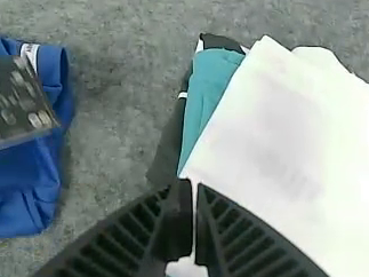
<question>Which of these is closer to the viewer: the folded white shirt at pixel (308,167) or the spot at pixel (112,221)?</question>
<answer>the spot at pixel (112,221)</answer>
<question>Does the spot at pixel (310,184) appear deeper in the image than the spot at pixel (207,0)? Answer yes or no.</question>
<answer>no</answer>
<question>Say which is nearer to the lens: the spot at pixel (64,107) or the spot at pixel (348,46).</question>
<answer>the spot at pixel (64,107)</answer>
